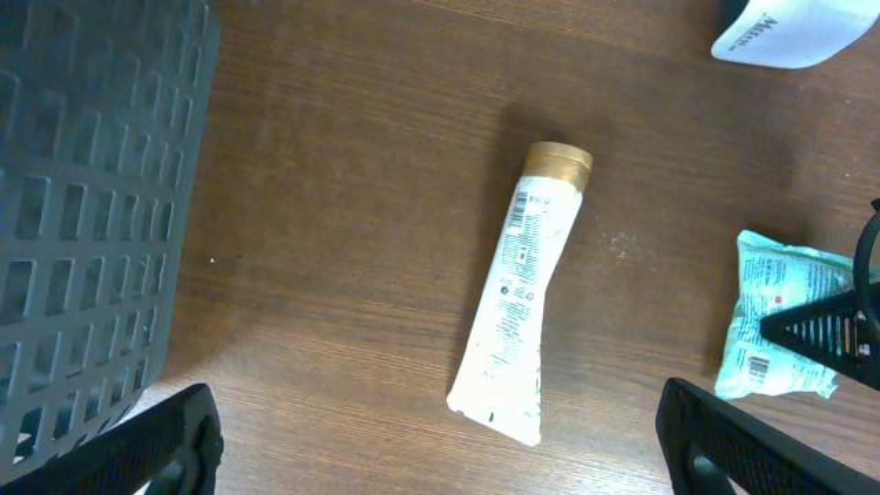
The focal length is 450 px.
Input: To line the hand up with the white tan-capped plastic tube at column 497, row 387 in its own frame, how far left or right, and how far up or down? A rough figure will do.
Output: right 4 cm / down 16 cm
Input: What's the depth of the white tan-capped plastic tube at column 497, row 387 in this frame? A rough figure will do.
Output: around 32 cm
